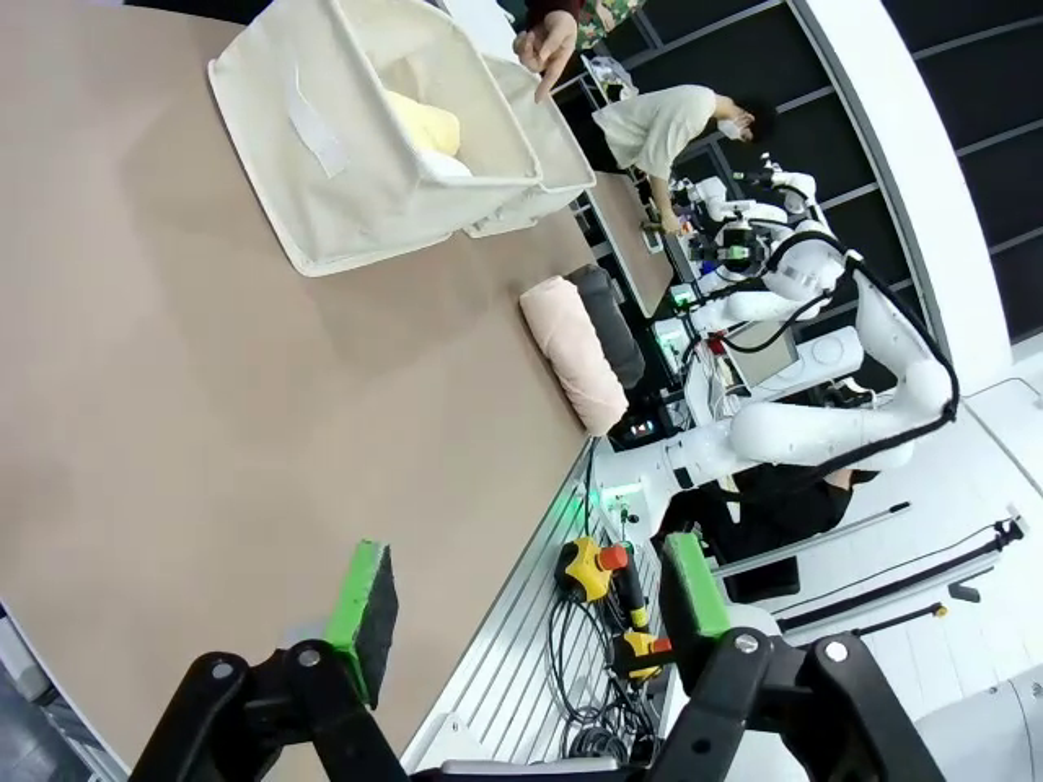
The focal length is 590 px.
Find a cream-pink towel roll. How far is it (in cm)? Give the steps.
Position in the image: (551, 305)
Endpoints: (541, 282), (608, 429)
Size in pixels = √((608 − 541)² + (429 − 282)²) = 162 px
Actual size ≈ 21.4 cm
Distance = focal length × actual size ÷ size in pixels = 590 × 21.4 ÷ 162 = 77.9 cm
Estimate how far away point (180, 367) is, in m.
0.306
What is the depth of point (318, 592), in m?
0.338
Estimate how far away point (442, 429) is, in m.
0.520
